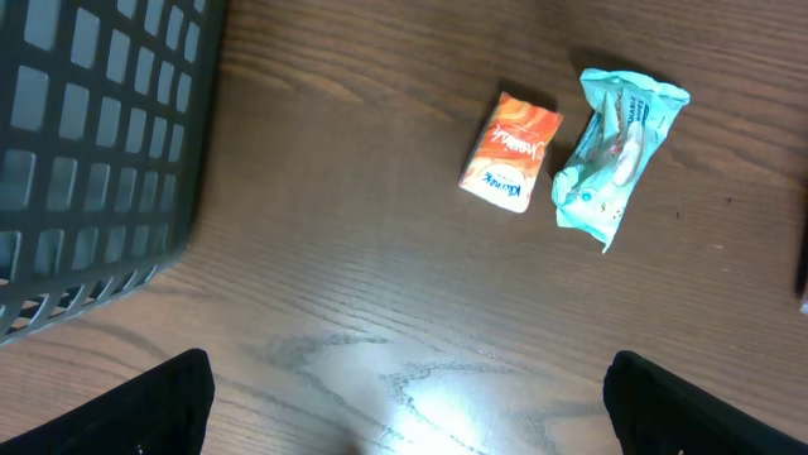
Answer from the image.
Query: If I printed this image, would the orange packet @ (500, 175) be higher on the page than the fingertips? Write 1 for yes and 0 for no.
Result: 1.
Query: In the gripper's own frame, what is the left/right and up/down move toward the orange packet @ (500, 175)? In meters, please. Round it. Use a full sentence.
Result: In gripper coordinates, pointing the fingers straight at the orange packet @ (500, 175) calls for a shift of 0.07 meters to the right and 0.02 meters down.
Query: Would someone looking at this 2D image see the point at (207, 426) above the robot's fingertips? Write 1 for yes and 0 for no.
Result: 0.
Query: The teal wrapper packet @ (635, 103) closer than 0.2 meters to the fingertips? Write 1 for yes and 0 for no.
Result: 0
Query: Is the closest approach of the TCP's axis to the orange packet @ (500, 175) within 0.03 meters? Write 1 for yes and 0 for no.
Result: 0
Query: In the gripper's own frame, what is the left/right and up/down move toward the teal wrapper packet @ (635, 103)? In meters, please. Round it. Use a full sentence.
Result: To center the teal wrapper packet @ (635, 103) on the tool axis, the gripper moves 0.15 meters to the right and 0.03 meters up.
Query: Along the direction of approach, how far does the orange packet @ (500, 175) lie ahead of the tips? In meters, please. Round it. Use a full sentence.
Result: Depth-wise, along the approach, the orange packet @ (500, 175) lies in front of the fingers by 0.20 meters.
